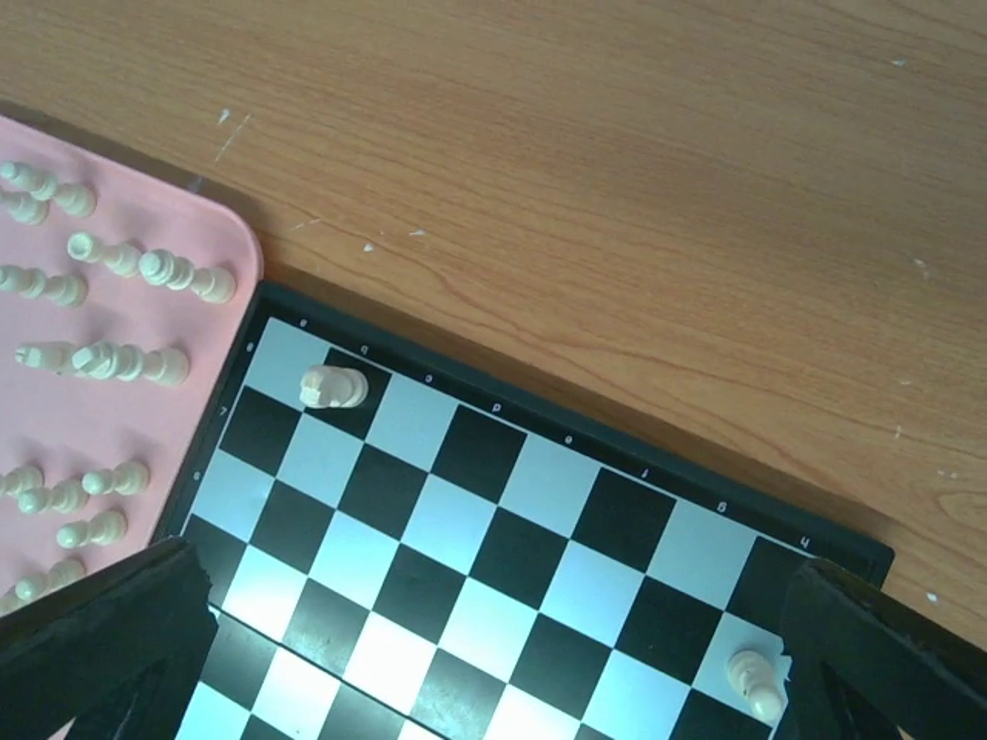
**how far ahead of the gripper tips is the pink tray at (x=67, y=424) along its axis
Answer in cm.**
The pink tray is 18.5 centimetres ahead.

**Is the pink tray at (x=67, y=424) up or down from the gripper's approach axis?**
It's down.

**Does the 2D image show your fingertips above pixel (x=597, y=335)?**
No.

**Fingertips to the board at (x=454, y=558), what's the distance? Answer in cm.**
Around 15.9 centimetres to the board at (x=454, y=558).

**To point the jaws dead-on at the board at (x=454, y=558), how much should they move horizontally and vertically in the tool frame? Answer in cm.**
Move 2.0 centimetres left and 10.5 centimetres down.

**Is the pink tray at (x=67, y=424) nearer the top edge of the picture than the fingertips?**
Yes.

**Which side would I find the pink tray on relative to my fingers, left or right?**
Left for the pink tray.

